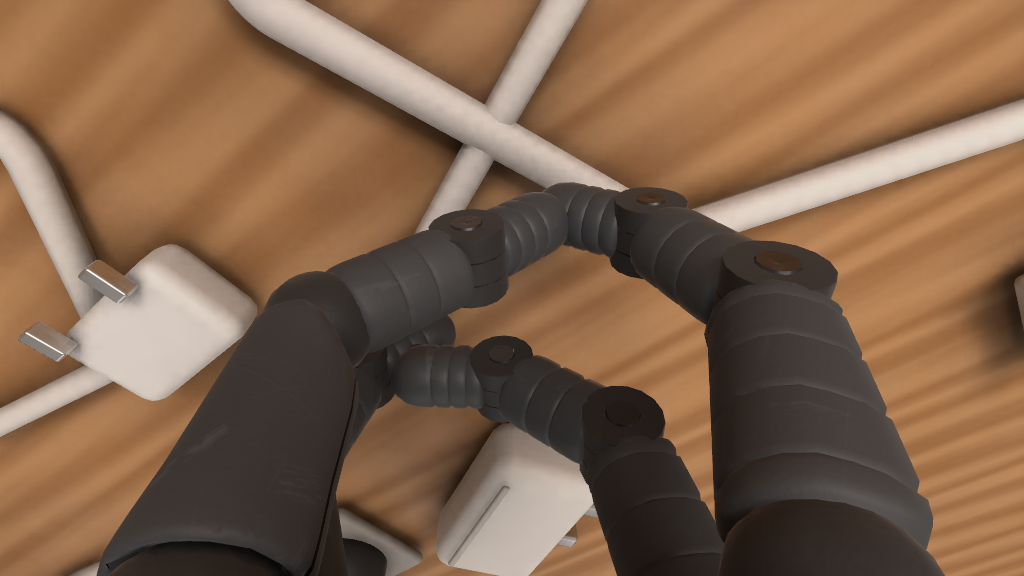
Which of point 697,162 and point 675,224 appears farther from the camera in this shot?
point 697,162

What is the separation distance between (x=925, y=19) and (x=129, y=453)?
1.062ft

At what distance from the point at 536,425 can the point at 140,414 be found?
18.1cm

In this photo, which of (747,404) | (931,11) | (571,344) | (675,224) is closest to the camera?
(747,404)

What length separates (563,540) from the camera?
0.226 meters

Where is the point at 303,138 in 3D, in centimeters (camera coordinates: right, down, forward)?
(-6.1, -4.4, 13.9)

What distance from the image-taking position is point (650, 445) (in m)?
0.094

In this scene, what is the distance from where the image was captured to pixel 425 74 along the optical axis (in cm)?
12.3

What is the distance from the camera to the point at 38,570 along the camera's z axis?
25.2 centimetres

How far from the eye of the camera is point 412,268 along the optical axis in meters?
0.087

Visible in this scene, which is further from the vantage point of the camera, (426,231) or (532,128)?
(532,128)

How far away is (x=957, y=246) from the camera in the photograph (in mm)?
168

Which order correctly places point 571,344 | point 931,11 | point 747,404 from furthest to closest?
1. point 571,344
2. point 931,11
3. point 747,404

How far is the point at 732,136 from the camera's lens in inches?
5.66

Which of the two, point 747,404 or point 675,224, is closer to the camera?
point 747,404

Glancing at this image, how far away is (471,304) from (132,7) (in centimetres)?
11.6

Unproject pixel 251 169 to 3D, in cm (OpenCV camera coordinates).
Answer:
(-7.8, -3.6, 14.3)

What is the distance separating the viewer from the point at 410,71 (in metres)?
0.121

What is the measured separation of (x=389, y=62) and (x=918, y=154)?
0.152 m

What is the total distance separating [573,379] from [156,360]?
13.6 centimetres

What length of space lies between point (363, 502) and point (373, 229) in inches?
5.86

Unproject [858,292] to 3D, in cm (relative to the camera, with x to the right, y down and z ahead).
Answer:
(12.9, 0.2, 17.7)

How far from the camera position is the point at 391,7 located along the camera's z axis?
0.122 metres
